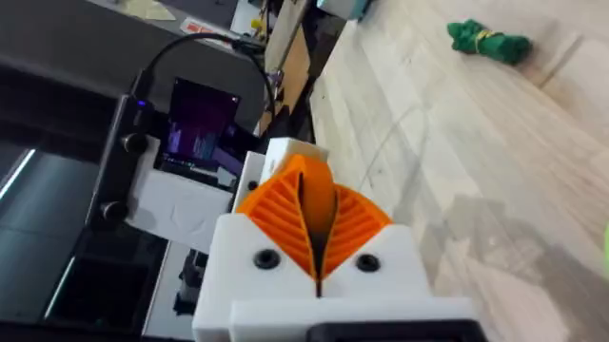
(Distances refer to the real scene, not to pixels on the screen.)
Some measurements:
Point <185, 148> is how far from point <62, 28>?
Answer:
5.2 ft.
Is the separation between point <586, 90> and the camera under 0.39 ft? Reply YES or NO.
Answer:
NO.
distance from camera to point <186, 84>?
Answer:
6.2 ft.
